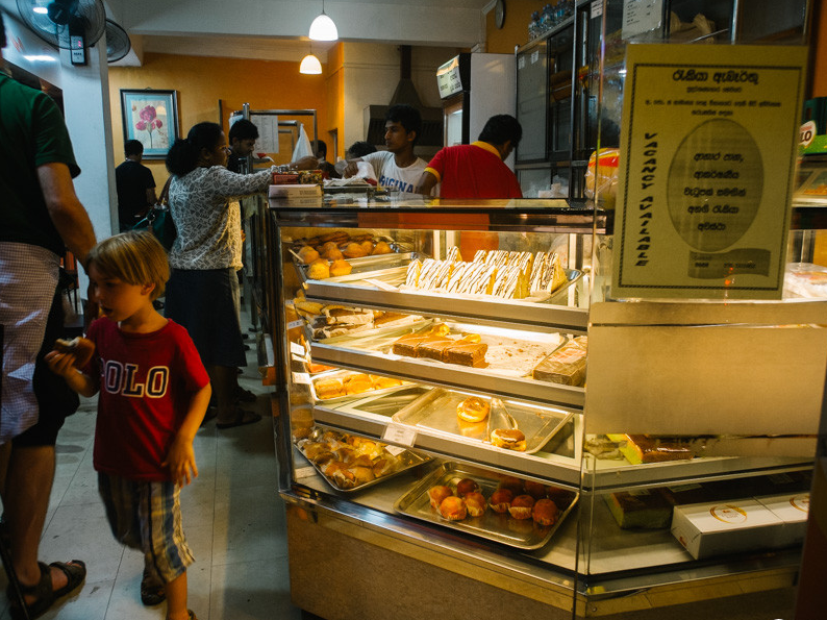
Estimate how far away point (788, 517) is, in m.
1.69
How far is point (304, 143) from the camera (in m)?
4.96
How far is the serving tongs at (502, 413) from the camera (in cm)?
215.4
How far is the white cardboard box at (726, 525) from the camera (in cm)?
163.4
